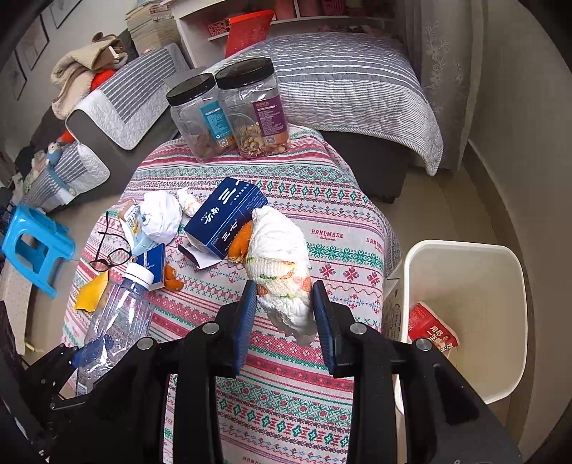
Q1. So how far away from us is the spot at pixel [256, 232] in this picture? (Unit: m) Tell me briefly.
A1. 0.141 metres, roughly.

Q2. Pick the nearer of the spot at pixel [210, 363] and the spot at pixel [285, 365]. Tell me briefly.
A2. Looks like the spot at pixel [210, 363].

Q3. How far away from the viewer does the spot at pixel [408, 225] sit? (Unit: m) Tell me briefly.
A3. The camera is 0.542 metres from the spot at pixel [408, 225].

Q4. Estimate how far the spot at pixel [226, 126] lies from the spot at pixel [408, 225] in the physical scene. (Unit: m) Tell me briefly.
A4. That's roughly 0.511 metres.

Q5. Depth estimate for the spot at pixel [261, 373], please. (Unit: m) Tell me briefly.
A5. Depth: 0.205 metres.

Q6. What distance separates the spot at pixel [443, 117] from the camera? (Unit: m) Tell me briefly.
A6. Somewhere near 0.413 metres.

